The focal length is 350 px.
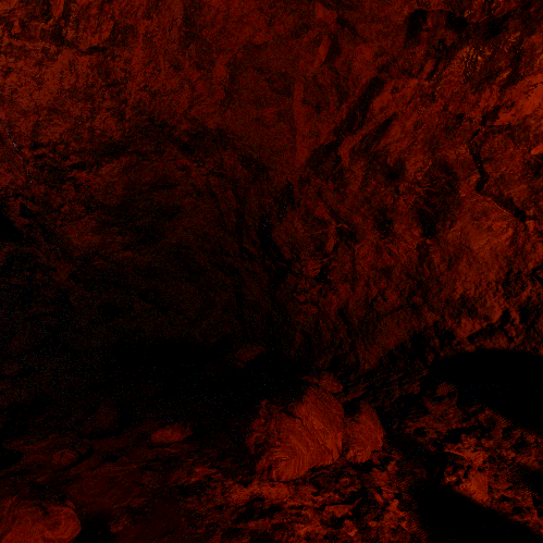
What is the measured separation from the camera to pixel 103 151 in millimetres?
2092

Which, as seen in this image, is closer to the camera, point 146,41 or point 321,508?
point 321,508

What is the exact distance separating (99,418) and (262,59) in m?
2.00

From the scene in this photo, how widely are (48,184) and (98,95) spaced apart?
0.68 metres

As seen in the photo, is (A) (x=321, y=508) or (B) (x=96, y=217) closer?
(A) (x=321, y=508)

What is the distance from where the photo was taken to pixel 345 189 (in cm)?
191

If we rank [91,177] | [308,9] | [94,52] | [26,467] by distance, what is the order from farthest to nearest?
[91,177] > [94,52] > [308,9] > [26,467]

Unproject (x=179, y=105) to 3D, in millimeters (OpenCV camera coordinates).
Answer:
(-547, -981, 2065)

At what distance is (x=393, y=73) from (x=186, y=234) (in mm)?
1520

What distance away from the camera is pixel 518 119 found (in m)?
1.57

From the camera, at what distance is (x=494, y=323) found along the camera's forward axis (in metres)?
1.61

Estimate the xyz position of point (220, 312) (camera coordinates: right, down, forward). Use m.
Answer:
(-0.37, 0.30, 2.47)

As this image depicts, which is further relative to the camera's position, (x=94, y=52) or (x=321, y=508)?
(x=94, y=52)

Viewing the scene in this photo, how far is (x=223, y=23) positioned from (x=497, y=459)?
2369 mm

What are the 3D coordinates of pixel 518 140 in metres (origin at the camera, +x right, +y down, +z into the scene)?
(1.10, -0.58, 1.56)

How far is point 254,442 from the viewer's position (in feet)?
3.74

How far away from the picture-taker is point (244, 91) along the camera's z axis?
1979 mm

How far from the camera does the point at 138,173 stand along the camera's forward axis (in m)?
2.16

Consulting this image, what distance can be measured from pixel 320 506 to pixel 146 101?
2147 millimetres

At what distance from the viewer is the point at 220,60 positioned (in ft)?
6.37

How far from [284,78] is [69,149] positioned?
4.52ft

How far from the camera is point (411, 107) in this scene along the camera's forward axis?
1757 millimetres

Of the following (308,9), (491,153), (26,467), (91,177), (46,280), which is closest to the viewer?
(26,467)
